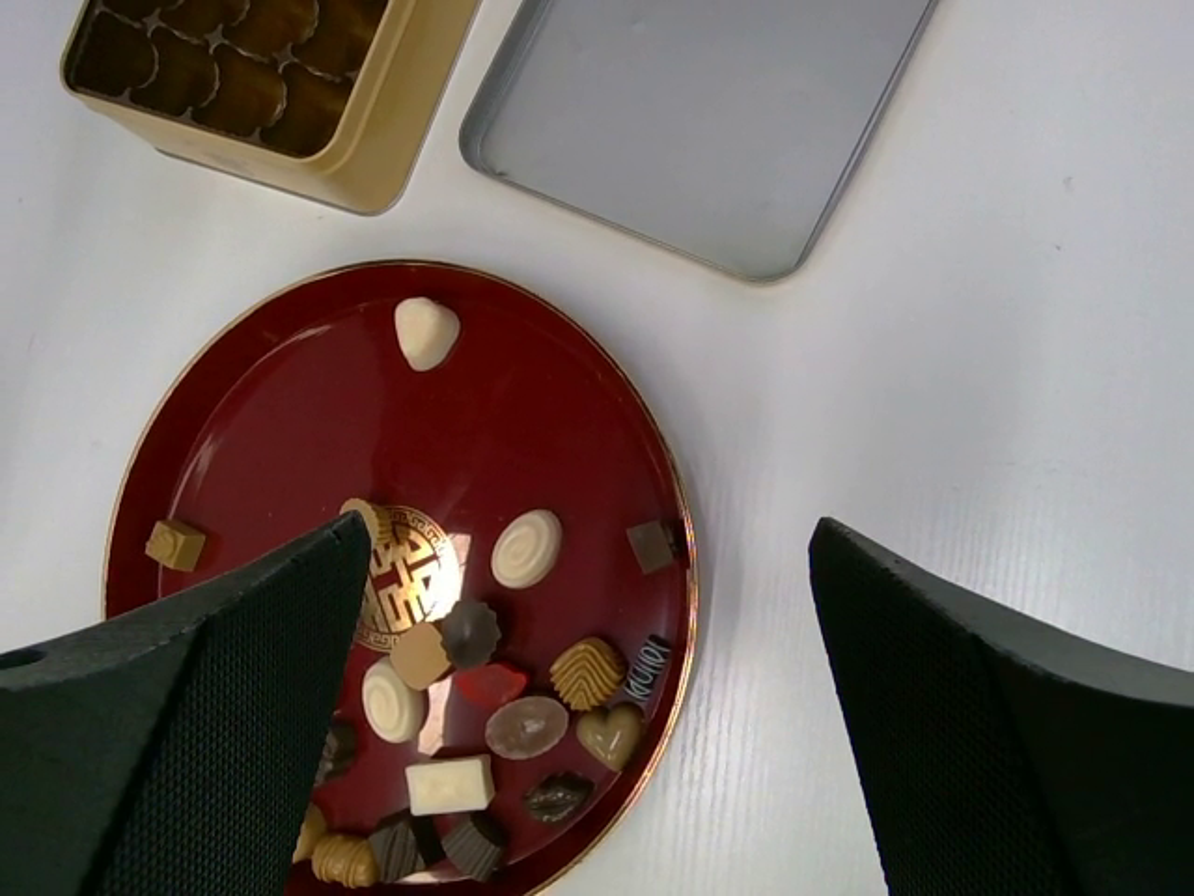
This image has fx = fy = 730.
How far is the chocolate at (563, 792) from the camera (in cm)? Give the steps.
Physical span ≈ 2.7 cm
Opposite edges: (533, 815), (584, 778)
Apparent span = √((584 − 533)² + (815 − 778)²) = 63 px
Distance = focal length × physical span / apparent span = 730 × 2.7 / 63 = 31.3 cm
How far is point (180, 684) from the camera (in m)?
0.083
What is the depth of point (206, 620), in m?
0.090
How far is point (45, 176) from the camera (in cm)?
44.6
